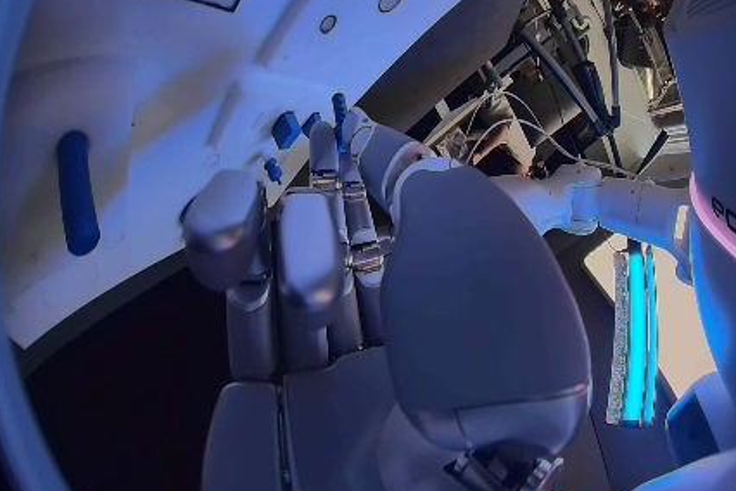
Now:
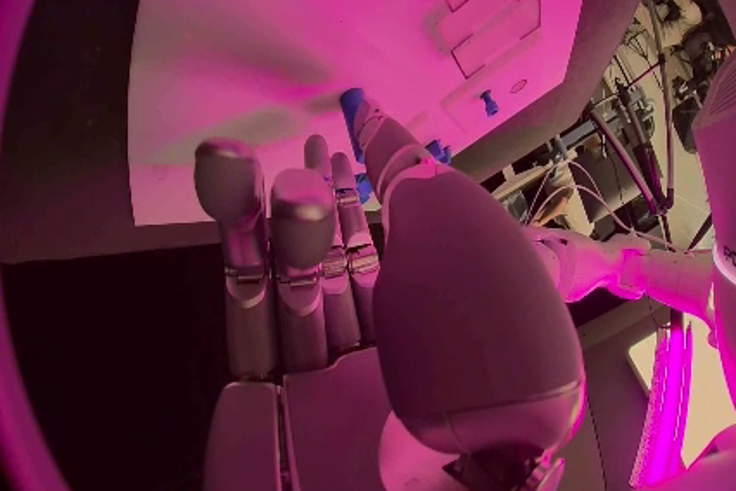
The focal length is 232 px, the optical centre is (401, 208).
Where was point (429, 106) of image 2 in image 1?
[237, 72]
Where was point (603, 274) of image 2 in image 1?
[556, 213]
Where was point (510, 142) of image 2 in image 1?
[422, 80]
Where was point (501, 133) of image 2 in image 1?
[404, 72]
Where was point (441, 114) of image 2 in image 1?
[270, 76]
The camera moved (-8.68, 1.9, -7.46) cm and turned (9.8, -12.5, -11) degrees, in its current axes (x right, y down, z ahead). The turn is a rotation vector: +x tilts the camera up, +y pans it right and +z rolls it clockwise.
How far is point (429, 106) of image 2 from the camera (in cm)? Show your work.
Same point in image 1: (237, 72)
Lens distortion: too large to triangulate
Depth by eye ≈ 21.5 cm
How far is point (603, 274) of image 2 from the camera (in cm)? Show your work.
Same point in image 1: (556, 213)
Lens distortion: too large to triangulate
Depth by eye ≈ 36.2 cm
